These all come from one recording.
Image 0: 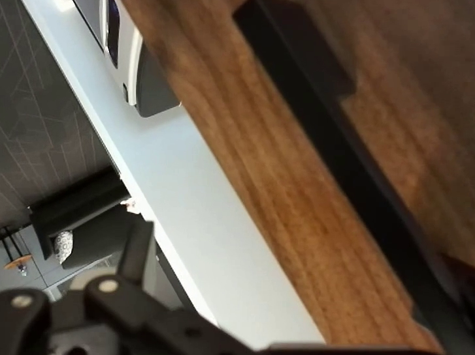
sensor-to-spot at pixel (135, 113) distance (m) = 1.01
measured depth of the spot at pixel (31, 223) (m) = 5.74
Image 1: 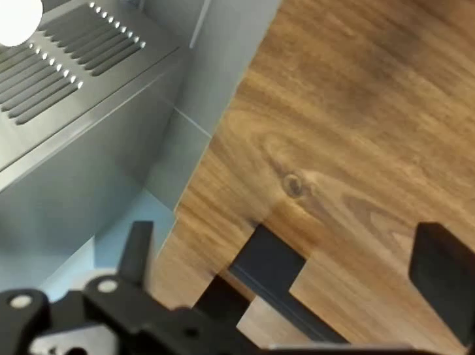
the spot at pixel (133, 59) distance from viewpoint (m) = 0.60
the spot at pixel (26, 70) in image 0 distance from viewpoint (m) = 2.94
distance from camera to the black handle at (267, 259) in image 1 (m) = 0.31
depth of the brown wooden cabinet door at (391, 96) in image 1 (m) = 0.21
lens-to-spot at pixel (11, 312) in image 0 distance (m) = 0.10
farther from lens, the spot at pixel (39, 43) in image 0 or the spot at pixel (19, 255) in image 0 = spot at pixel (19, 255) in image 0
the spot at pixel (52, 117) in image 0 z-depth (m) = 3.71
